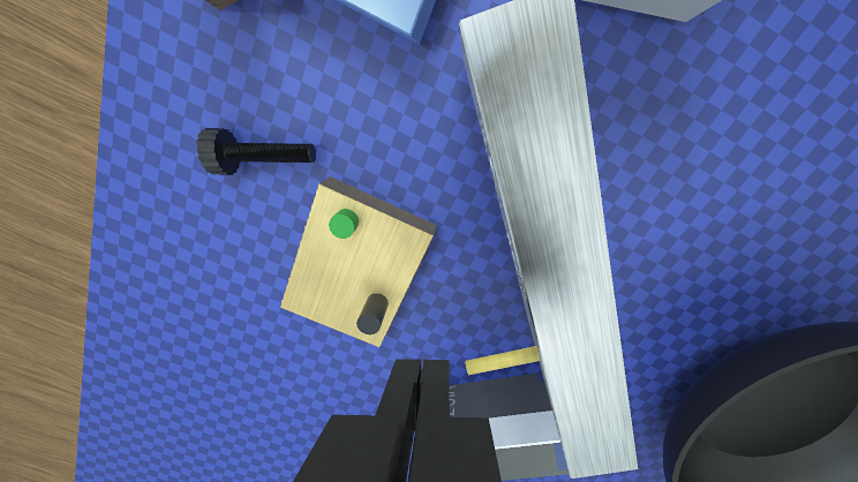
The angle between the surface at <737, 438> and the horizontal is 0°.
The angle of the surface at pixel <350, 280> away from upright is 90°.
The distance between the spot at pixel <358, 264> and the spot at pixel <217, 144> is 0.094 m.
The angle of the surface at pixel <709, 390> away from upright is 12°.
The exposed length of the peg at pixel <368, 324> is 0.024 m.
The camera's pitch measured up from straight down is 21°.
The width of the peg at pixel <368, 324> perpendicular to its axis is 0.013 m.
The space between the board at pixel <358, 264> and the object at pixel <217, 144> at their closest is 0.010 m.
